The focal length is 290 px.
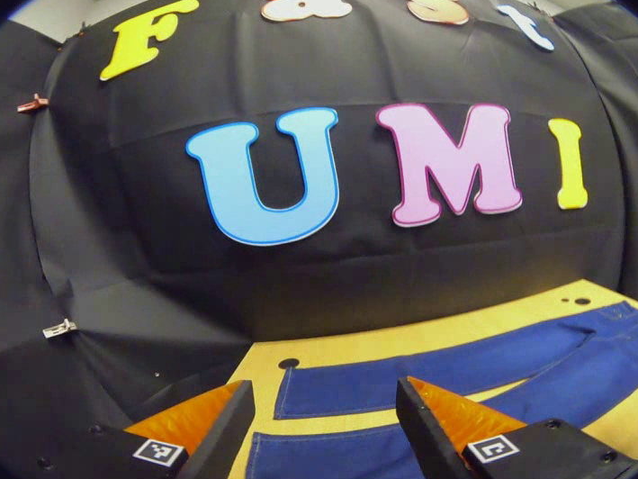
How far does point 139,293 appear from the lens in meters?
0.609

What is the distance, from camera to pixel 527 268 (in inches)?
25.50

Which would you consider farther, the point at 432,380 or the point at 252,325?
the point at 252,325

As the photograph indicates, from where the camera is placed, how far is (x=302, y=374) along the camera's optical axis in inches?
20.72

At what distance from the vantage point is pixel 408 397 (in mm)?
115

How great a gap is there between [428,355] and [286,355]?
32.3 cm

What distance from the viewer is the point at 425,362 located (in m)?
0.491

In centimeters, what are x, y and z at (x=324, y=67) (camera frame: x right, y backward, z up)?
(1.0, -52.9, 42.8)

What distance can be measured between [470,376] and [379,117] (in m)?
0.610

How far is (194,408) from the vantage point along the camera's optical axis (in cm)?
10.0

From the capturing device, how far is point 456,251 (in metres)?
0.632

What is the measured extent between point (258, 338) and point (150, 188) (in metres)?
0.492

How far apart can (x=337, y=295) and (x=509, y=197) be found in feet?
1.662

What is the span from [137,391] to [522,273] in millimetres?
1055

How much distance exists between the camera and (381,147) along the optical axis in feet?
1.881

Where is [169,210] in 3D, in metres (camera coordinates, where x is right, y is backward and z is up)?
(-0.338, -0.588, 0.079)

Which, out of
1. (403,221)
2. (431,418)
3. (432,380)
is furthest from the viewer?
(403,221)

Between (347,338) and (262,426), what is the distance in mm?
349

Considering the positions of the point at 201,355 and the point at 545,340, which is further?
the point at 201,355

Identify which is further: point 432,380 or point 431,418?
point 432,380

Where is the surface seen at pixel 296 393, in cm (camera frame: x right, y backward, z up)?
(-4.3, -45.7, -32.0)

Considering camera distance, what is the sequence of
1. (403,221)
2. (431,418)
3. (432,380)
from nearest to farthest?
1. (431,418)
2. (432,380)
3. (403,221)

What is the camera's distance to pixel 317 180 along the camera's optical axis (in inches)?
22.88
